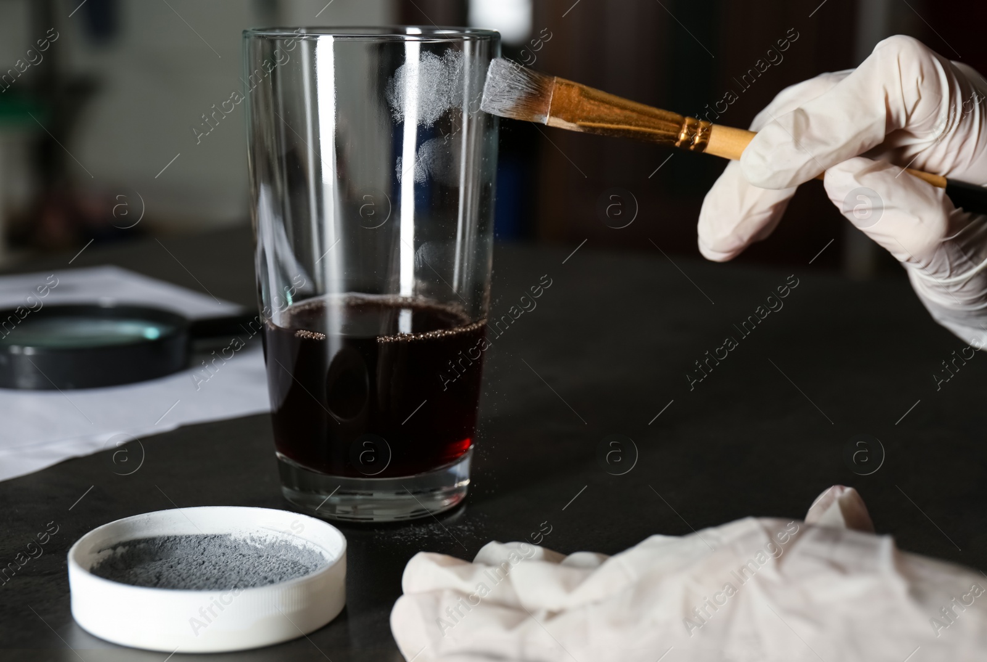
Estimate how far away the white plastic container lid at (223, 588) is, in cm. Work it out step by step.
Endpoints: (69, 579), (346, 579)
Actual size ≈ 7.3 cm
Apparent size = 346 - 69 = 277 px
Focal length ≈ 2120 px
Depth = focal length * actual size / apparent size = 2120 * 7.3 / 277 = 55.9 cm
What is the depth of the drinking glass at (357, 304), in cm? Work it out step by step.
Endpoints: (370, 27), (370, 522)
Actual size ≈ 14.8 cm
Apparent size = 522 - 27 = 495 px
Depth = focal length * actual size / apparent size = 2120 * 14.8 / 495 = 63.4 cm
